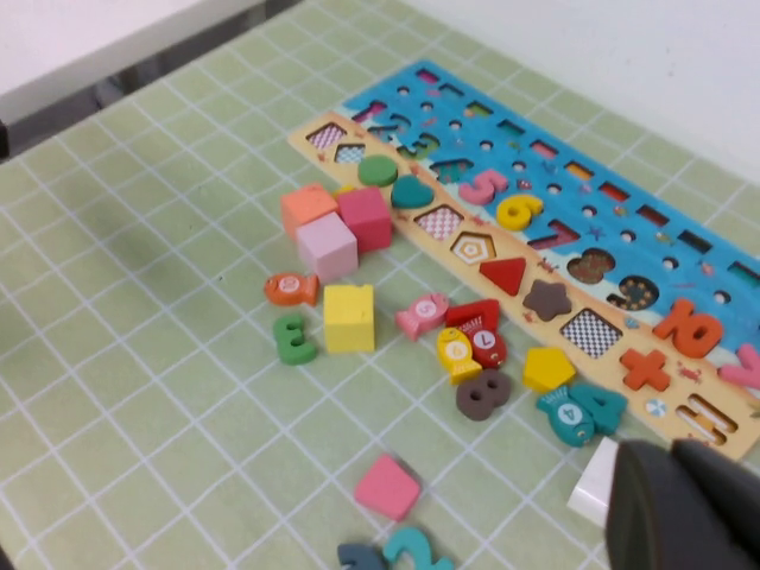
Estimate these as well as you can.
the yellow fish at (455, 349) grip opening - 23 millimetres
the board z distance from camera - 565 millimetres
foreground pick, the red fish at (286, 290) vs the teal fish at (571, 422) - the teal fish
the yellow fish at (455, 349) depth from viewpoint - 495 millimetres
the board at (637, 264) distance from the teal fish at (571, 422) - 167 millimetres
object width the teal fish at (571, 422) - 24 millimetres
